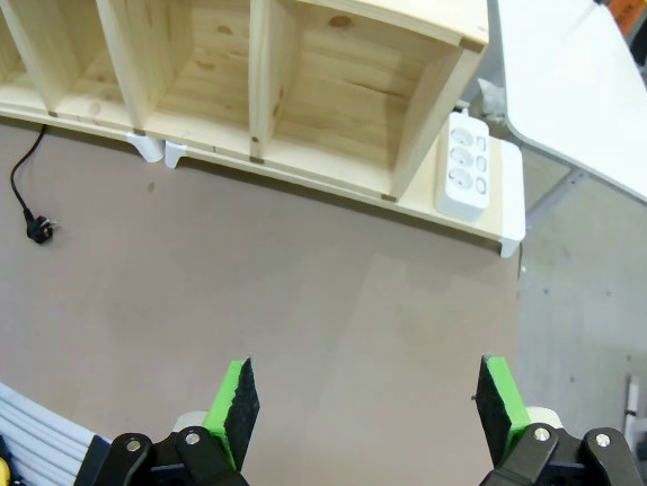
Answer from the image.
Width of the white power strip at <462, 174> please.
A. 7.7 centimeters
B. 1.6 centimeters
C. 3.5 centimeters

A

